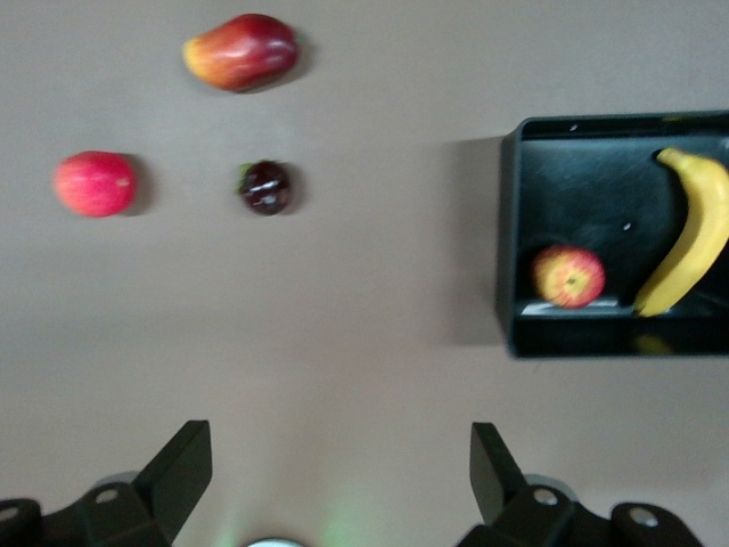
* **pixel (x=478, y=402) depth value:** 58.8 cm
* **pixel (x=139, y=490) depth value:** 11.2 cm
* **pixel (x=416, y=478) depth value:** 62.3 cm
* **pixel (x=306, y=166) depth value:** 52.4 cm
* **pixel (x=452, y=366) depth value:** 57.8 cm
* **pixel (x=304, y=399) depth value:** 60.3 cm
